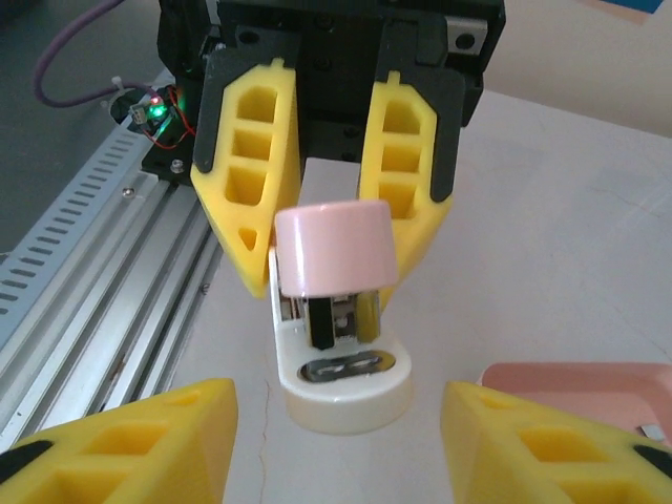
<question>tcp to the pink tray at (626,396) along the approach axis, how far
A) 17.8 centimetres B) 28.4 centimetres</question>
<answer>A)</answer>
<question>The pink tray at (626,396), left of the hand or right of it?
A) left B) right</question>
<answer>B)</answer>
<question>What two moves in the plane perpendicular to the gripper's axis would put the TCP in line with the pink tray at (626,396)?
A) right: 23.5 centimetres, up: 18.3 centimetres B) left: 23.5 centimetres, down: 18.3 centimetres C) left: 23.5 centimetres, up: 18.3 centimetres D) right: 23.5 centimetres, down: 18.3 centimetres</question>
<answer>D)</answer>
